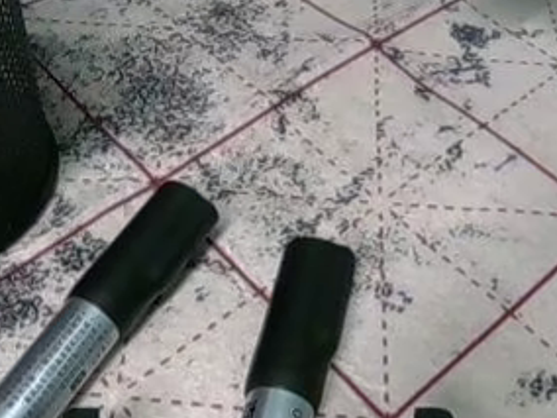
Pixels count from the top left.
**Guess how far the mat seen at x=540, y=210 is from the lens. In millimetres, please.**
It's 246 millimetres away.

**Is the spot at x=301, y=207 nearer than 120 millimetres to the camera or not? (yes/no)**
no

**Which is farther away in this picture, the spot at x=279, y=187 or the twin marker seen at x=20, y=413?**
It would be the spot at x=279, y=187.

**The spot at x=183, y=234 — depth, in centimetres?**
It's about 21.4 centimetres away.

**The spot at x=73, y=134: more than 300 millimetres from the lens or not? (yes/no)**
no

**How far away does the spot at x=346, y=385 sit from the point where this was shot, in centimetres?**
The depth is 20.6 centimetres.

